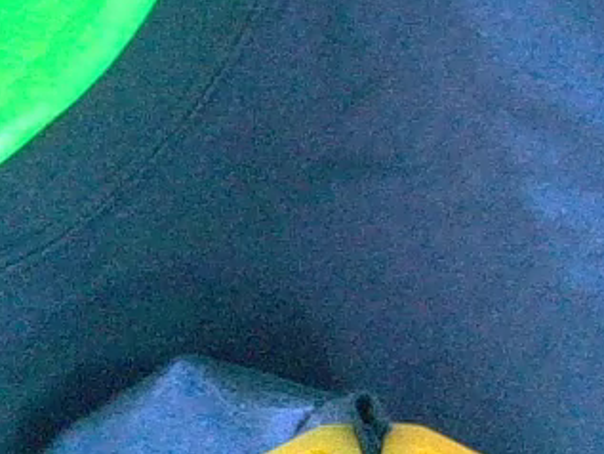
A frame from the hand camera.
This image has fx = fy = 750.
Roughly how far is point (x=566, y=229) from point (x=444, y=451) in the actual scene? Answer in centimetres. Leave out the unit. 17.2
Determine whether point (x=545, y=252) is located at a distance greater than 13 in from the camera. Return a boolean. False
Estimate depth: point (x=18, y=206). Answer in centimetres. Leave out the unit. 18.0
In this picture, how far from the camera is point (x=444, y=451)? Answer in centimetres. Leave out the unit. 8.2
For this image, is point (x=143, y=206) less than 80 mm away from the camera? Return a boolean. False
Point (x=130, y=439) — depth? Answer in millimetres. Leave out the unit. 204
